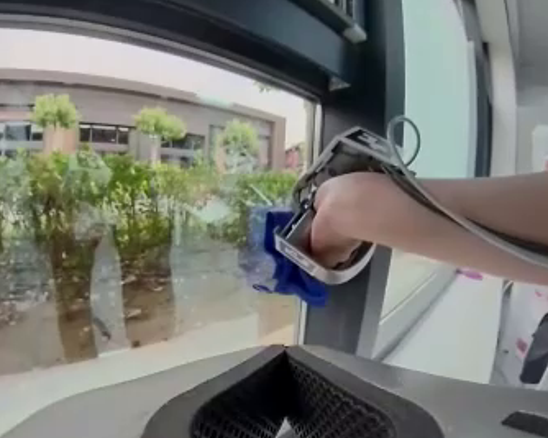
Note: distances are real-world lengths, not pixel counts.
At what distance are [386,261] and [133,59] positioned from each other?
449 mm

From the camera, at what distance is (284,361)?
0.097 m

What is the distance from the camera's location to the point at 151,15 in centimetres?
17.7

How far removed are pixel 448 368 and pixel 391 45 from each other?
0.786 m

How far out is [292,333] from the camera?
19.21 inches

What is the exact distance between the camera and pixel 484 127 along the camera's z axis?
1465 mm

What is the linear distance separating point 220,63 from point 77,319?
361mm

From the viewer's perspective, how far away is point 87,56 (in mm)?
201

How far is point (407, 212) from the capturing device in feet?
0.570

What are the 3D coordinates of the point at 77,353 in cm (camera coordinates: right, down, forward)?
(-25.6, 17.5, 25.0)

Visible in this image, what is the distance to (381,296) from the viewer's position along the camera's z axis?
38.9 centimetres

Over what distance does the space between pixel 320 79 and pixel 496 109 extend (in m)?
2.442

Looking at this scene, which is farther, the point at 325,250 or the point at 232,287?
the point at 232,287

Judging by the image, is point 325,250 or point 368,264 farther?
point 368,264

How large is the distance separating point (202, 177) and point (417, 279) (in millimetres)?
1045

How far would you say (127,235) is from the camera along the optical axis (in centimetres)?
27.6

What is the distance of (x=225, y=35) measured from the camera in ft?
0.747

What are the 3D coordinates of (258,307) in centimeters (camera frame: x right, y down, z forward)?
(-2.8, 15.6, 42.1)

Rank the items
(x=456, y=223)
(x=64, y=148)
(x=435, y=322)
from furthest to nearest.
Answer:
(x=435, y=322), (x=64, y=148), (x=456, y=223)

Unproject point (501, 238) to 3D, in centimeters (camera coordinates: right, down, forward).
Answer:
(16.0, 1.4, 13.7)

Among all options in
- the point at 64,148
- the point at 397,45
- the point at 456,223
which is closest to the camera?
the point at 456,223

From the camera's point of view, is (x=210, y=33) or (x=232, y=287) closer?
(x=210, y=33)

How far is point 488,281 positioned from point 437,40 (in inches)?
52.54
